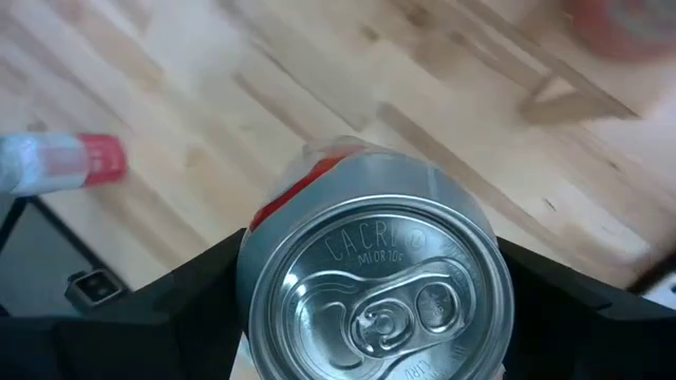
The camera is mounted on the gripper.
How far do the arm's fingertips sit from the silver can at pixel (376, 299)? Answer in a sentence.
The separation between the fingertips and the silver can measures 0.036 meters.
